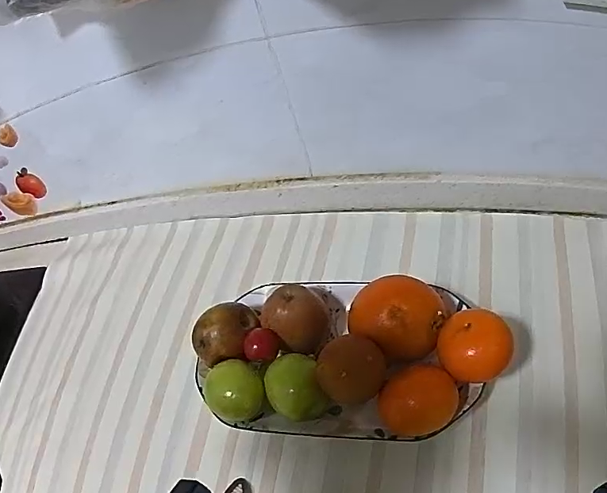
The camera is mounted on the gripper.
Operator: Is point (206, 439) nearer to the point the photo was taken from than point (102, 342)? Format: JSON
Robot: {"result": true}
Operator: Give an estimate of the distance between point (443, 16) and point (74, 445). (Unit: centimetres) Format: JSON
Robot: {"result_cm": 56.3}
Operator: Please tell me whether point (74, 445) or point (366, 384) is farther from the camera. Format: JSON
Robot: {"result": "point (74, 445)"}
